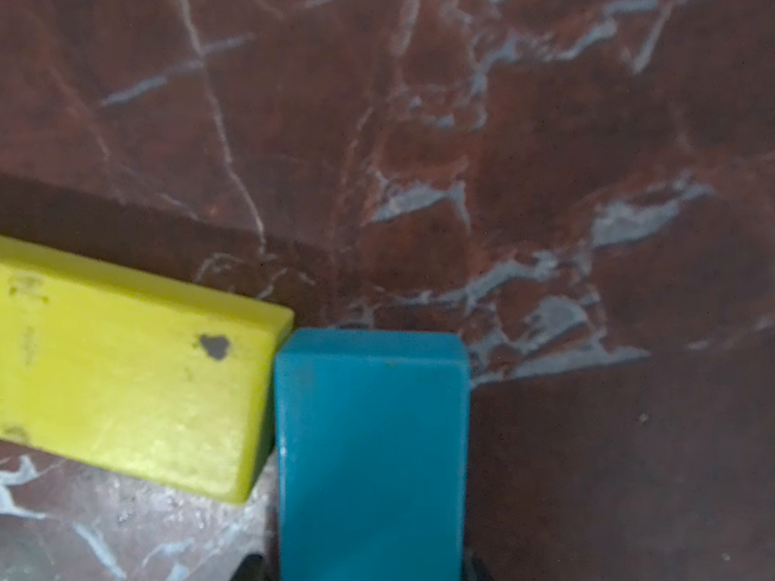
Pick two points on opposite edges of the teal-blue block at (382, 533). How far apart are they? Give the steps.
Actual size ≈ 2.8 cm
Edges: (280, 533), (462, 533)
Size in the image = 462 − 280 = 182 px
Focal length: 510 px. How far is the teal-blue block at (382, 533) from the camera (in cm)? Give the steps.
Distance from the camera = focal length × actual size ÷ size in the image = 510 × 2.8 ÷ 182 = 7.8 cm
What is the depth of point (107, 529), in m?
0.103
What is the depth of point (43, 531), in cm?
10.5
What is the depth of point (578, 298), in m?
0.085
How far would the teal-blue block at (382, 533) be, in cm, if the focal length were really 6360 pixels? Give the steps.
Distance from the camera = focal length × actual size ÷ size in the image = 6360 × 2.8 ÷ 182 = 97.8 cm
